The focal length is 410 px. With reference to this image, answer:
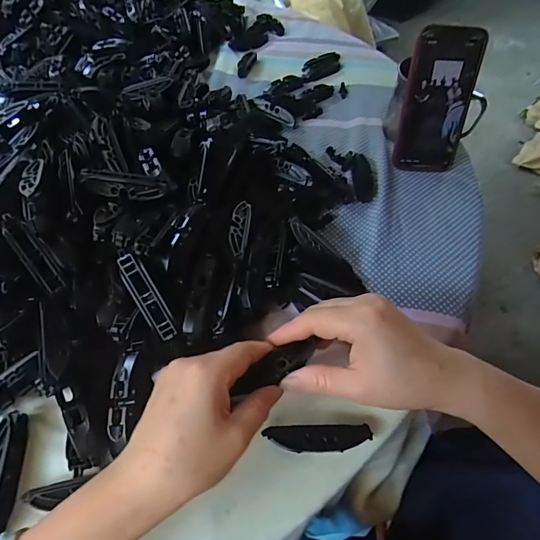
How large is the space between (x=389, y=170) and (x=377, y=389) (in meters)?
0.352

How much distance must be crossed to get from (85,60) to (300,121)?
1.033ft

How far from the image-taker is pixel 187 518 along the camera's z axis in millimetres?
276

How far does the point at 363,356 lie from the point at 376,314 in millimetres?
28

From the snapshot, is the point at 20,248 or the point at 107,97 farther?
the point at 107,97

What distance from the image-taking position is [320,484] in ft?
1.001

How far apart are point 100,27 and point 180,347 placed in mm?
609

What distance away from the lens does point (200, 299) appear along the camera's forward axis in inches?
13.46

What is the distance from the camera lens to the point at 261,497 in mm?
299

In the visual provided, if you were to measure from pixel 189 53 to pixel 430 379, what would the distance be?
2.176ft

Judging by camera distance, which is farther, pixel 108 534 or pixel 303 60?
pixel 303 60

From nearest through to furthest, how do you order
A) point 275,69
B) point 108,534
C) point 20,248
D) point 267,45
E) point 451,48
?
1. point 108,534
2. point 20,248
3. point 451,48
4. point 275,69
5. point 267,45

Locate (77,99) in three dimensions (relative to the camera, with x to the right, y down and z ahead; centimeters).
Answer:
(-19.8, -17.5, 42.6)

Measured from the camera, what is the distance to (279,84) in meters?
0.650

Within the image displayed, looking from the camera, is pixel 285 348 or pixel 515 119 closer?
pixel 285 348

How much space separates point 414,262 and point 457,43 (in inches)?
10.15

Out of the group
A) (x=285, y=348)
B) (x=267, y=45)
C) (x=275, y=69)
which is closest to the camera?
(x=285, y=348)

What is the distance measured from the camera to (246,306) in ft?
1.166

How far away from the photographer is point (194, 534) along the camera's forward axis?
273 millimetres

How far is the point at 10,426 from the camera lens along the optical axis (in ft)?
0.978

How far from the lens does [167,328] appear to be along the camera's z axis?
1.083ft

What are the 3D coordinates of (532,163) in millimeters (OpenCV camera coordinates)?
(1305, -531, 2059)

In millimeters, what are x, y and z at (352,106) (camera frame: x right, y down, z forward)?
(128, -254, 642)
